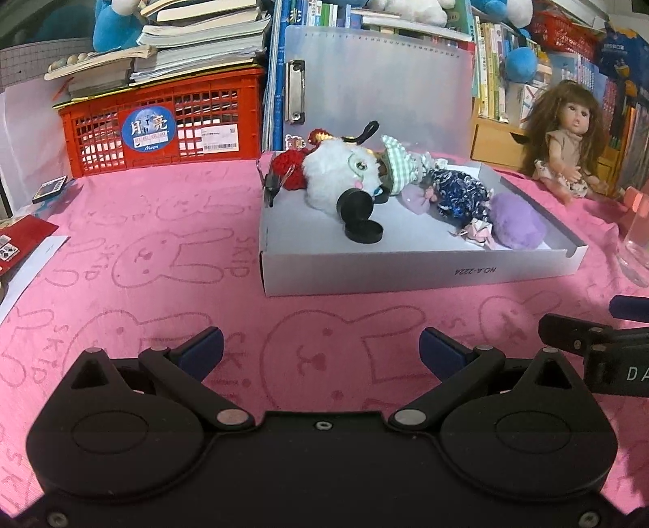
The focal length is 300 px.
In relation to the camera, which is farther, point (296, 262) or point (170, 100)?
point (170, 100)

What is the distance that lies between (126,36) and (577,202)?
2.794ft

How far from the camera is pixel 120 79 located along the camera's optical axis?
34.5cm

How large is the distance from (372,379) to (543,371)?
3.72 inches

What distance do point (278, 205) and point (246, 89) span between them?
22.2 centimetres

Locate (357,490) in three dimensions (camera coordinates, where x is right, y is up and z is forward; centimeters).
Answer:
(0.6, -4.0, 4.0)

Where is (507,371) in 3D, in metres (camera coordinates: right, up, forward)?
(0.057, -0.036, 0.077)

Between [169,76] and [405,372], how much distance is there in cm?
45.2

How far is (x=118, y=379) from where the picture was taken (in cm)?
6.4

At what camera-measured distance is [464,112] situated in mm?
437

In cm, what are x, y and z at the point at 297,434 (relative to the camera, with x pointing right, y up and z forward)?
(-0.5, -3.7, 5.5)

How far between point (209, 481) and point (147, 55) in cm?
46.9

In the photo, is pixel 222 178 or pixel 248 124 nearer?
pixel 222 178

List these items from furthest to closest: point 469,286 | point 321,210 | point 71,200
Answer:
point 71,200 → point 321,210 → point 469,286

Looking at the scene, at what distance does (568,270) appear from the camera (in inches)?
8.51

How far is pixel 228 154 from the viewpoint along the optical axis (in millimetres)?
440

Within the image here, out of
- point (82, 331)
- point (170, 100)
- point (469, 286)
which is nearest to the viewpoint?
point (82, 331)

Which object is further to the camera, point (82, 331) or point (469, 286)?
point (469, 286)

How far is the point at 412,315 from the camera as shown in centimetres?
18.6

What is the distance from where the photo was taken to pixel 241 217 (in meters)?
0.282

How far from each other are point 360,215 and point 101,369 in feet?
0.770

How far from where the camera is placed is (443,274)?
196 millimetres

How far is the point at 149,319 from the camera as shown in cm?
17.1
